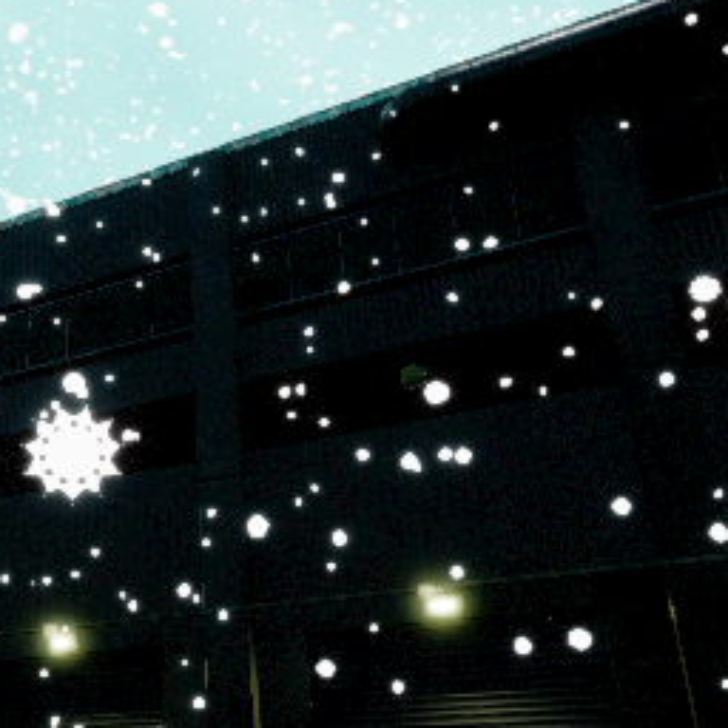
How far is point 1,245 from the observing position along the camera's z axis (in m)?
21.9

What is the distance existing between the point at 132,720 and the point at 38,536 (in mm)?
4429

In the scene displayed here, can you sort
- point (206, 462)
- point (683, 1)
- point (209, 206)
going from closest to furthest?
point (683, 1) < point (206, 462) < point (209, 206)

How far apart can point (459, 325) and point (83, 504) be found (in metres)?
8.68

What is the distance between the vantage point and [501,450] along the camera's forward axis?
16.2 metres

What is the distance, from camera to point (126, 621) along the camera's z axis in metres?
17.3

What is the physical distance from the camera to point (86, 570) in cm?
1826

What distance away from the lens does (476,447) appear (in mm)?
16377

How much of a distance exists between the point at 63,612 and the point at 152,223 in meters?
8.82

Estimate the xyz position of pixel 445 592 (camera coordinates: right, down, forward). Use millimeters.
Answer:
(1253, 3900, 15790)

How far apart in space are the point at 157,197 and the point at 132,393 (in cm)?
472

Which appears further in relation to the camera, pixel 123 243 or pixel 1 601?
pixel 123 243

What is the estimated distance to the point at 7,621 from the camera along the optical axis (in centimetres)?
1854

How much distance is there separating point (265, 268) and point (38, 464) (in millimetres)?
17652

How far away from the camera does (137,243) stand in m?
20.4

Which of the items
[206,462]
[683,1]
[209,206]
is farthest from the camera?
[209,206]

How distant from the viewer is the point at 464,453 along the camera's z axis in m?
7.20

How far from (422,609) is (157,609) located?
5.31 metres

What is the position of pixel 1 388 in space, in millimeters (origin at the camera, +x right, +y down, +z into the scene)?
(-8661, 585, 20527)

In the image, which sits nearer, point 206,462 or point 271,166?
point 206,462

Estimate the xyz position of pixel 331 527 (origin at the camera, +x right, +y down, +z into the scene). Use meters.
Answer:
(-0.71, 3.02, 16.80)

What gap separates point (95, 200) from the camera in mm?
21268

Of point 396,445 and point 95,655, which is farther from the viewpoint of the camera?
point 95,655
